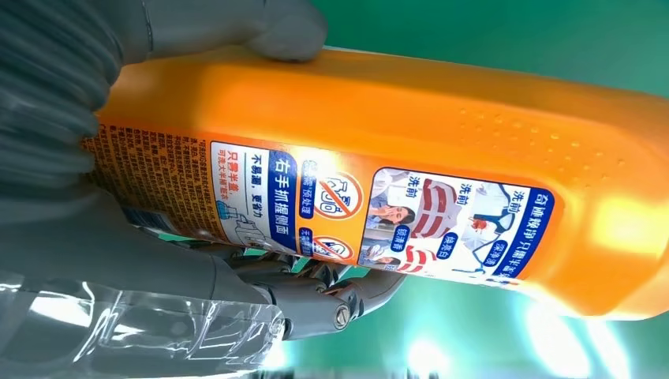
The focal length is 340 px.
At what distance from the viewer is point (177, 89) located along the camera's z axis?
0.118 meters

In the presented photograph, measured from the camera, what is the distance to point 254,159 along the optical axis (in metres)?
0.119

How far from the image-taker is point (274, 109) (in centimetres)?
11.5

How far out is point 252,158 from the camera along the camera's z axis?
11.9 cm

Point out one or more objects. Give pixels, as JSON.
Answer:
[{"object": "label", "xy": [331, 208]}]

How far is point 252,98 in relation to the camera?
0.116m
